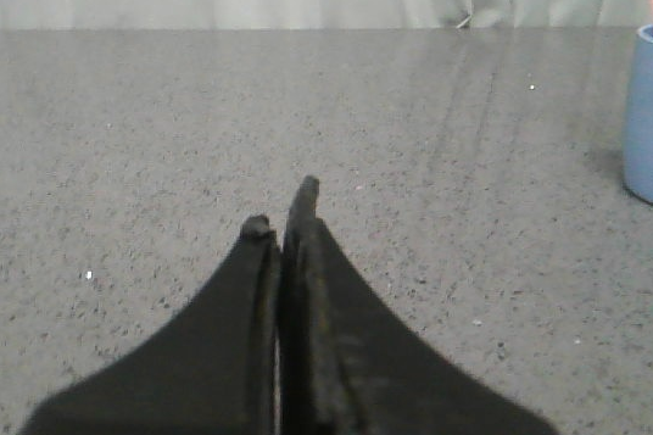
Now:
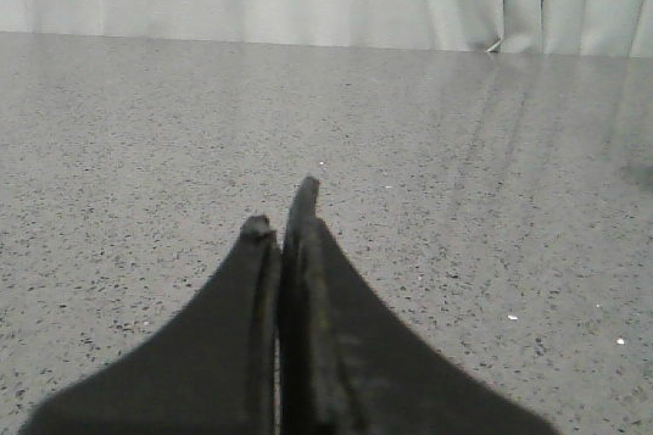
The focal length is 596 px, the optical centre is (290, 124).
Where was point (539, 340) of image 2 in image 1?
[501, 345]
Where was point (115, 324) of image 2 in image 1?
[96, 355]
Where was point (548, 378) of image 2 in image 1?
[509, 383]
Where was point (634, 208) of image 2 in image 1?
[594, 197]
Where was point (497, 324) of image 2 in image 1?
[462, 330]
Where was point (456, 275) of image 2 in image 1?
[424, 280]
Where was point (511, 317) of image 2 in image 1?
[475, 322]
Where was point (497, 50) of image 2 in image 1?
[467, 26]
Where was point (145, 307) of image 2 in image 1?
[125, 334]
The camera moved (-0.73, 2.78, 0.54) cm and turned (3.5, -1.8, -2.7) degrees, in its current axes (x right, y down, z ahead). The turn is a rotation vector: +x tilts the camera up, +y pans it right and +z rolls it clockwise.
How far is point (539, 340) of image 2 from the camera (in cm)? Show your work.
Match in image 1: (501, 345)
Lens distortion: small
Without the rotation = (501, 345) rotated by (-3.5, 1.8, 2.7) degrees = (516, 401)
Shift in y = 401 − 340 = 61 px
Pixels from centre = 401 − 124 = 277 px
Depth = (focal length × move down − pixels from centre × move ahead) / shift = (596 × 2.78 − 277 × 0.54) / 61 = (1656.88 − 149.58) / 61 = 1507.3 / 61 = 24.7 cm
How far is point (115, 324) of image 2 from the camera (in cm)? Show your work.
Match in image 1: (96, 355)
Lens distortion: small
Without the rotation = (96, 355) rotated by (-3.5, 1.8, 2.7) degrees = (100, 386)
Shift in y = 386 − 324 = 62 px
Pixels from centre = 386 − 124 = 262 px
Depth = (focal length × move down − pixels from centre × move ahead) / shift = (596 × 2.78 − 262 × 0.54) / 62 = (1656.88 − 141.48) / 62 = 1515.4 / 62 = 24.4 cm
